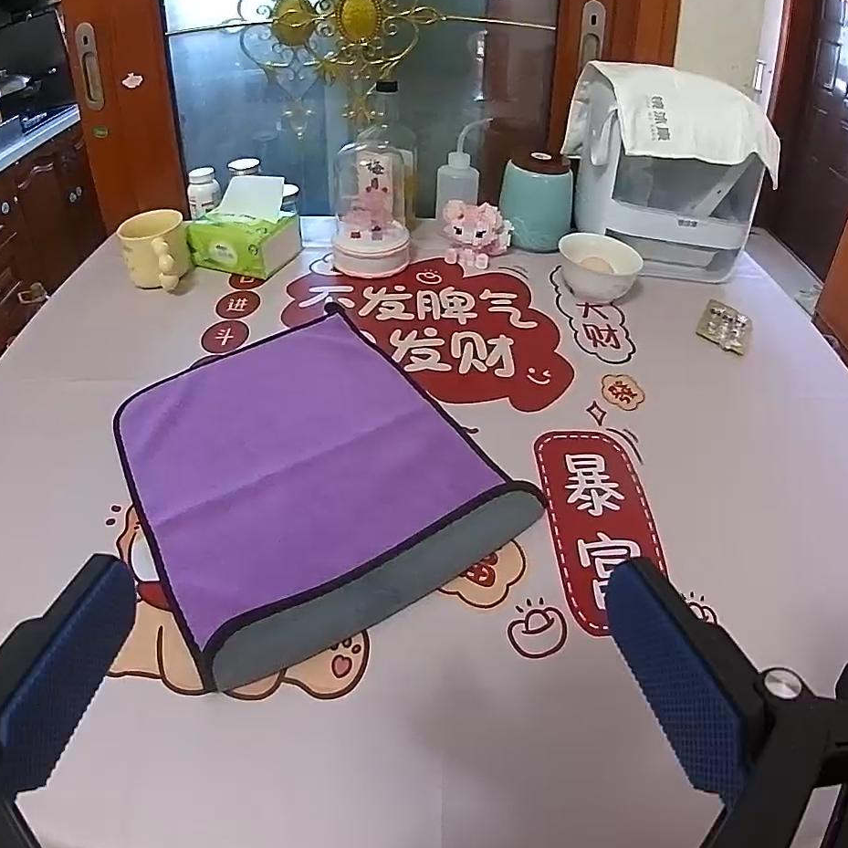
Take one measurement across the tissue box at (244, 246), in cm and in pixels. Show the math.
Real size ≈ 7.5 cm
Edge pixels: (244, 219), (244, 275)
Apparent size = 275 − 219 = 56 px
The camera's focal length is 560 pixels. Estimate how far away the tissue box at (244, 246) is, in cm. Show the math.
Depth = focal length × real size ÷ apparent size = 560 × 7.5 ÷ 56 = 75.0 cm
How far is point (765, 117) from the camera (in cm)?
55.8
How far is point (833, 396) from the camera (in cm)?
54.6
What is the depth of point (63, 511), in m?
0.450
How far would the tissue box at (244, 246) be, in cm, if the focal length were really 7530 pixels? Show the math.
Depth = focal length × real size ÷ apparent size = 7530 × 7.5 ÷ 56 = 1008.5 cm
